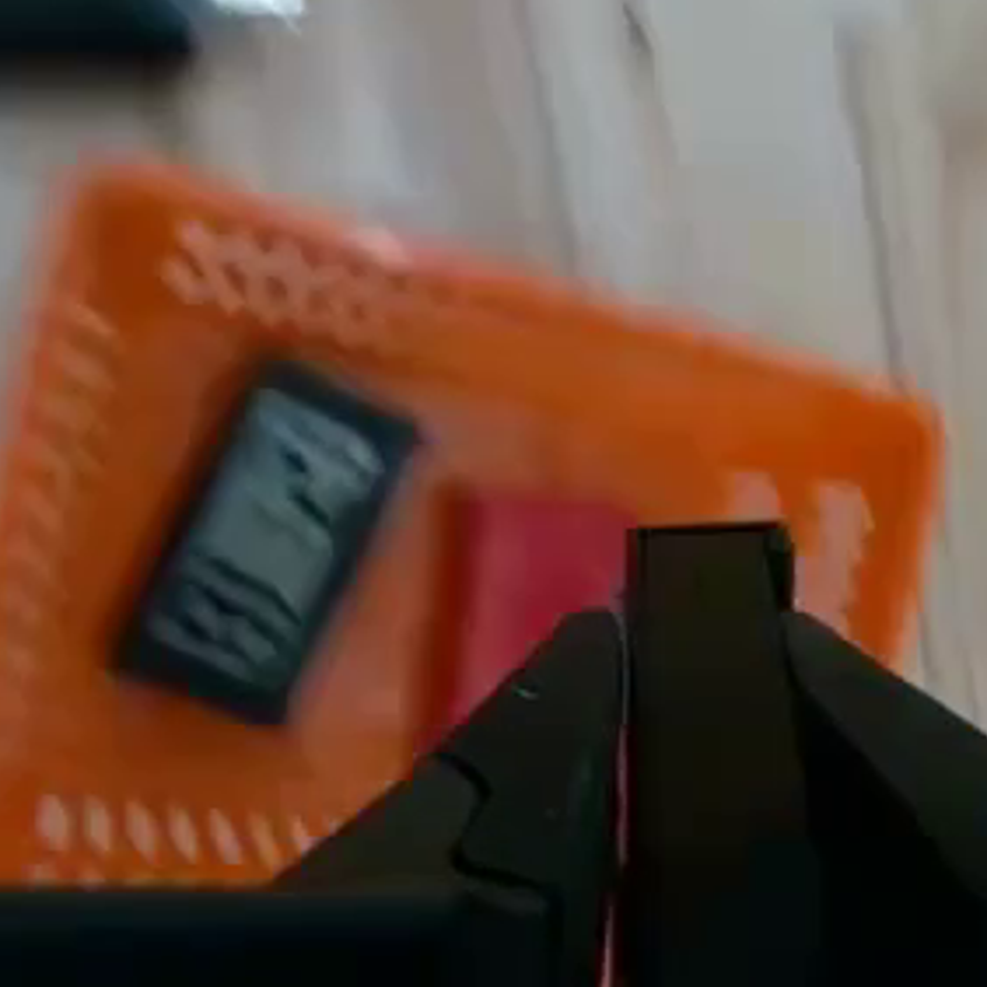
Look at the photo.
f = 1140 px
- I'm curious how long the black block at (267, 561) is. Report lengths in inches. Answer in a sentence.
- The real-world length of the black block at (267, 561) comes to approximately 2.3 in.
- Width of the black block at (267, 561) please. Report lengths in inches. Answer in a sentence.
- The width of the black block at (267, 561) is 1.3 in.
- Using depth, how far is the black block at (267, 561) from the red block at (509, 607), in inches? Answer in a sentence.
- Taking depth into account, the black block at (267, 561) and the red block at (509, 607) are 1.8 in apart.
